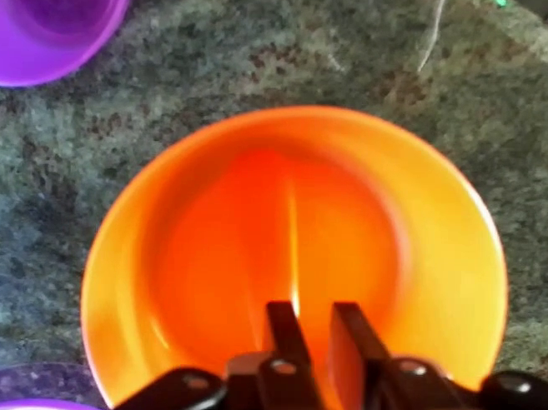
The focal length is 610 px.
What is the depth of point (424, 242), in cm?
19.2
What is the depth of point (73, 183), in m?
0.290
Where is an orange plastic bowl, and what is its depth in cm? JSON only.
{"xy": [304, 207], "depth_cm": 20.0}
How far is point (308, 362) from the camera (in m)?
0.132
